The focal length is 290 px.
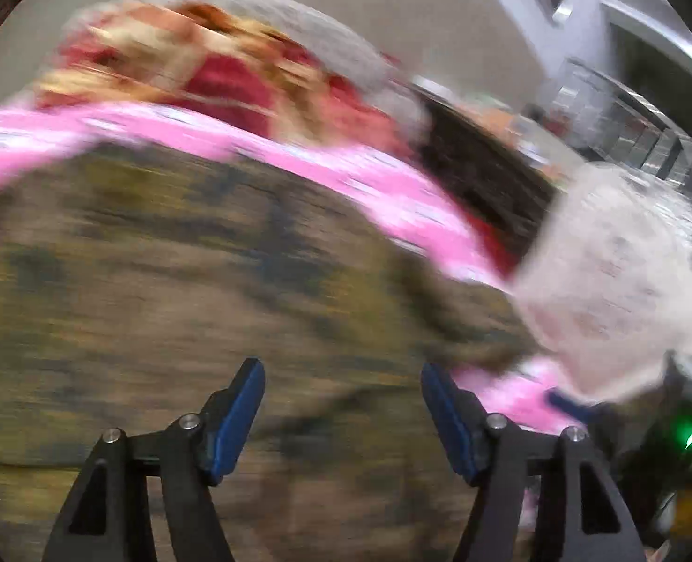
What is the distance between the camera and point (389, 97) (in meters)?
0.883

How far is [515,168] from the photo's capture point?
88.0 centimetres

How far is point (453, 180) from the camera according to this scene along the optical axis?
3.576 feet

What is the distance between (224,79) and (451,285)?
61.5 cm

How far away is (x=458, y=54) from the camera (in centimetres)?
107.1

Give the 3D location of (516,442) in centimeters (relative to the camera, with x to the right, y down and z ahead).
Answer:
(4.7, 4.4, 6.0)

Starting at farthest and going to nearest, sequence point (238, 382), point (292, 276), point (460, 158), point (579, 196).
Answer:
point (460, 158)
point (579, 196)
point (292, 276)
point (238, 382)

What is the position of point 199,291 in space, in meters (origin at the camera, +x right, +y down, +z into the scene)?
(-0.094, 0.006, 0.168)

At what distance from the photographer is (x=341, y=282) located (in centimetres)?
24.1

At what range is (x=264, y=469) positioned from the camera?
13.3 cm

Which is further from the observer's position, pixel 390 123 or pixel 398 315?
pixel 390 123

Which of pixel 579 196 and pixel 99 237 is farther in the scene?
pixel 579 196

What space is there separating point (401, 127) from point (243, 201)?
954 mm

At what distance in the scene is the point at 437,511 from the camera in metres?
0.144

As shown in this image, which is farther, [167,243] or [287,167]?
[287,167]

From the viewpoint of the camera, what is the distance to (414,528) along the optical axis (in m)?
0.130

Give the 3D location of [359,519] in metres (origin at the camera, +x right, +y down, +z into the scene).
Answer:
(0.009, 0.148, 0.134)

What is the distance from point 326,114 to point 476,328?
2.344 ft

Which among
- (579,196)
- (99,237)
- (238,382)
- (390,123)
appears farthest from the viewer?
(390,123)

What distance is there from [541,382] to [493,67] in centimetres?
178.1

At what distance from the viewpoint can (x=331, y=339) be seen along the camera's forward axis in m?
0.207

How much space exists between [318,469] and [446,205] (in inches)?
20.25

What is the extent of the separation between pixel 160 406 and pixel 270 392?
6.8 cm
